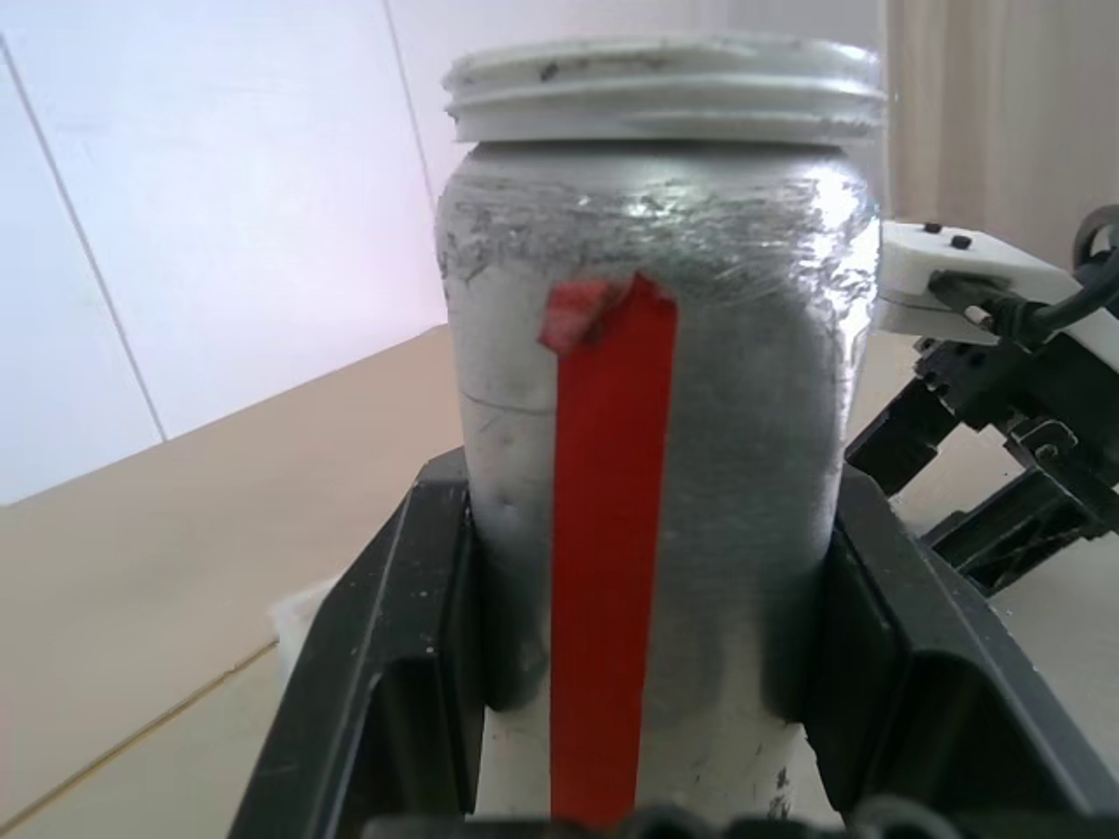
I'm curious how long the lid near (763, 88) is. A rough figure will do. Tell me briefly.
Probably 40 millimeters.
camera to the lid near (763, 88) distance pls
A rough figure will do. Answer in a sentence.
It's about 56 millimeters away.
